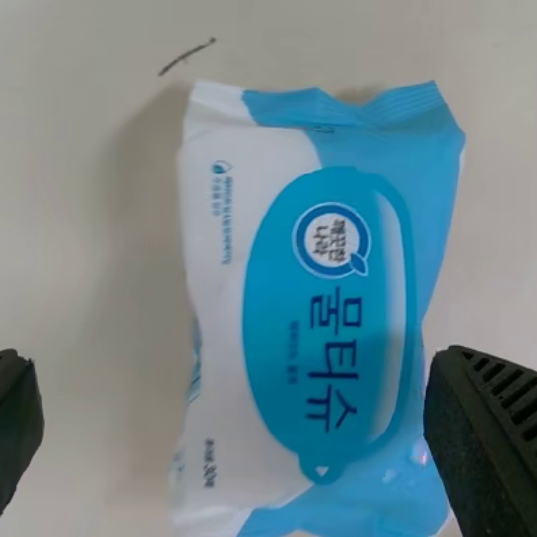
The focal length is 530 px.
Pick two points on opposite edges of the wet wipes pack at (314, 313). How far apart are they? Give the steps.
True span ≈ 13.6 cm
Opposite edges: (307, 531), (322, 93)
Span in pixels = √((322 − 307)² + (531 − 93)²) = 438 px
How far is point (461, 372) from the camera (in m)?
0.106
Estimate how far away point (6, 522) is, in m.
0.190
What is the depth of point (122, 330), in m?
0.187
